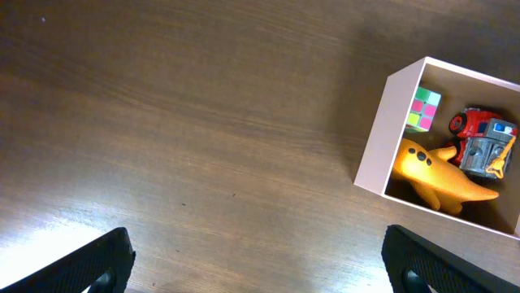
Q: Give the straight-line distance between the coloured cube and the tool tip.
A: 381 millimeters
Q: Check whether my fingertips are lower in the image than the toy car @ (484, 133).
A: yes
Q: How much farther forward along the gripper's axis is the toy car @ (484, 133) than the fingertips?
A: 270 millimeters
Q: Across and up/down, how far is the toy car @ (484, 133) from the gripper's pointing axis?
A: 315 millimeters to the right and 72 millimeters down
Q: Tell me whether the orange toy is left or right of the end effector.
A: right
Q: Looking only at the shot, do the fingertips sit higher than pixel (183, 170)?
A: no
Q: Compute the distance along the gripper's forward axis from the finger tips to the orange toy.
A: 236 millimeters
